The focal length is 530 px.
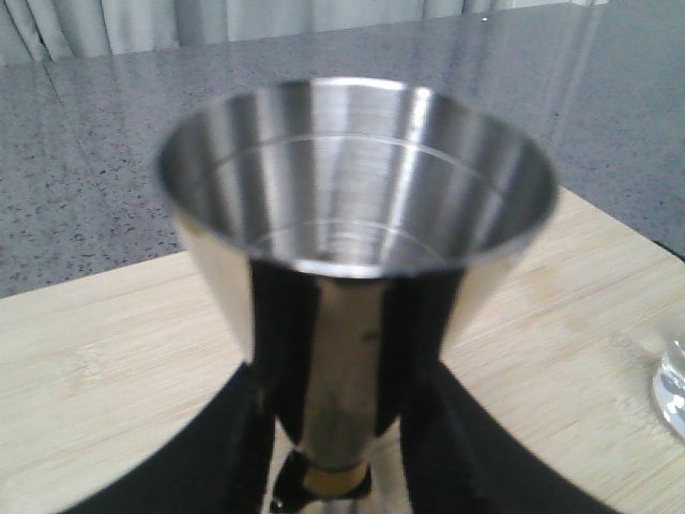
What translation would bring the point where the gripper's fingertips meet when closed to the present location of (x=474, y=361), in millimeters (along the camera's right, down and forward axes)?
(47, 12, 72)

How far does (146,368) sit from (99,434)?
0.084 ft

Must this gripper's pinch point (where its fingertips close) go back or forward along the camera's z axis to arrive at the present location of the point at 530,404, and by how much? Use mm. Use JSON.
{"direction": "forward", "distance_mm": 59}

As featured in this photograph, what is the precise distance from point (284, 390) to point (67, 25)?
484 millimetres

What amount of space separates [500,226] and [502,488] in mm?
39

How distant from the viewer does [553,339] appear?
0.199 metres

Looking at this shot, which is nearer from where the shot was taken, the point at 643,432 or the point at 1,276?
the point at 643,432

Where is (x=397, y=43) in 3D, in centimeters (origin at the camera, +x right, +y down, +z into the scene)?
(5.7, -20.0, 55.2)

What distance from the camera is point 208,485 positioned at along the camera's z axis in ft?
0.257

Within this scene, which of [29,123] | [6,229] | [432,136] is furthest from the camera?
[29,123]

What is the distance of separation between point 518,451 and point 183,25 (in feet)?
1.712

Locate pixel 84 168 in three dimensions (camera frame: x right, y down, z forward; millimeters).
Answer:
(-153, -39, 314)

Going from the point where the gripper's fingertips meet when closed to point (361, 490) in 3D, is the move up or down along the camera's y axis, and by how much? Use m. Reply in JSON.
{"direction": "down", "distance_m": 0.018}

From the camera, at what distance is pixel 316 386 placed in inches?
2.81

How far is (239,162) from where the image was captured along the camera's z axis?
0.314 ft

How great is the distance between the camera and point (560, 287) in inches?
8.81

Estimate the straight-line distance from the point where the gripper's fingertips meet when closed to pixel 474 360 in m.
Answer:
0.088

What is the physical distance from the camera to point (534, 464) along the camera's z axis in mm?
74

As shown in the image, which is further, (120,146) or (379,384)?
(120,146)

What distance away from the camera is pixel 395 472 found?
0.507ft

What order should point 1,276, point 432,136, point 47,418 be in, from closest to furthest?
point 432,136 → point 47,418 → point 1,276

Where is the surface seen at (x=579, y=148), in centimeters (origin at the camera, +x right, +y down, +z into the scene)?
(16.6, -6.1, 37.4)

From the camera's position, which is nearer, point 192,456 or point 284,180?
point 192,456

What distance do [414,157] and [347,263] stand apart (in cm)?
2.8

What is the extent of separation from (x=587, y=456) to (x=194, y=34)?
0.497 metres

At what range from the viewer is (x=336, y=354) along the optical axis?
0.063 m

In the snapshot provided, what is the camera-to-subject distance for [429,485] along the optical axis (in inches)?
4.06
